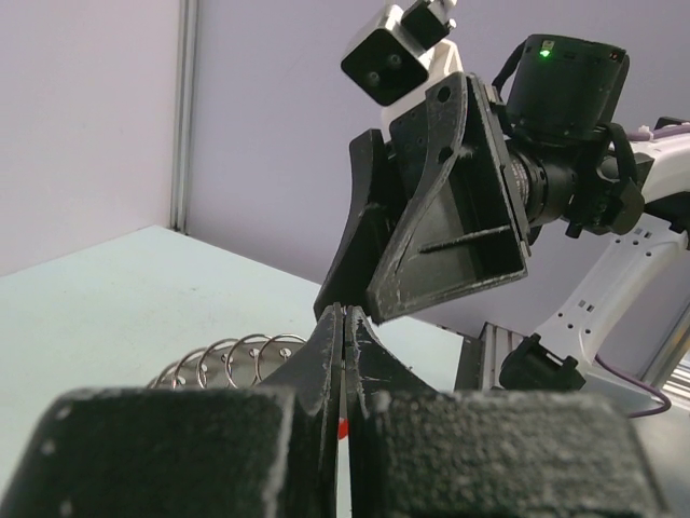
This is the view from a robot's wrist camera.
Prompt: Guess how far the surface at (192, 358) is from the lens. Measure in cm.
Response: 57.6

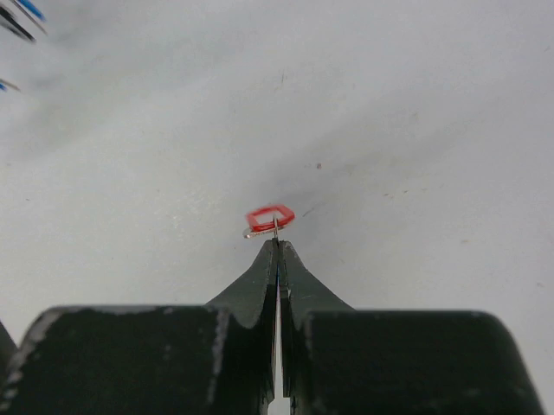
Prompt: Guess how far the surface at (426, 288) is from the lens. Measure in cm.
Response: 27.2

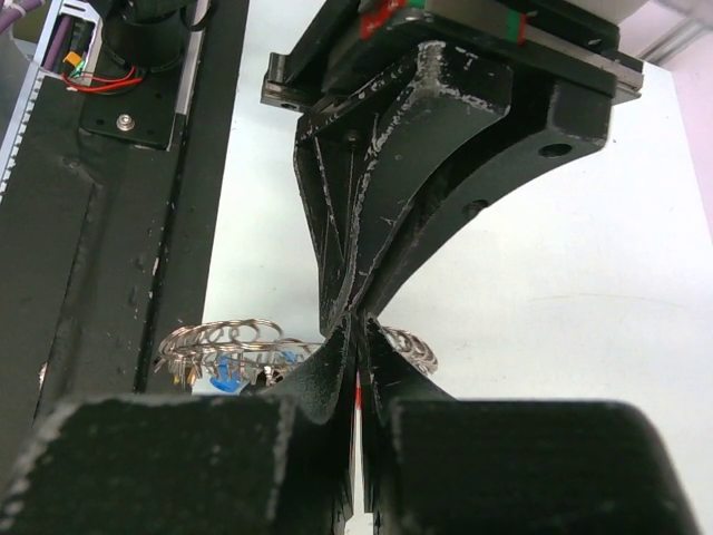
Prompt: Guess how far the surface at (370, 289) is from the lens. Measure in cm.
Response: 16.1

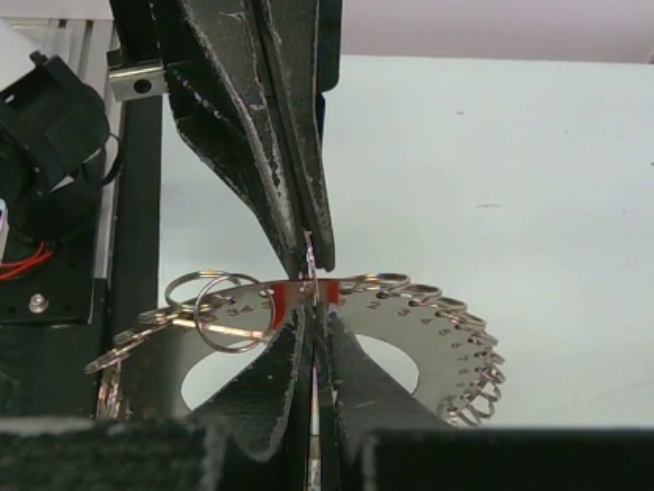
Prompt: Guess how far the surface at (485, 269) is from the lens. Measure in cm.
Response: 56.4

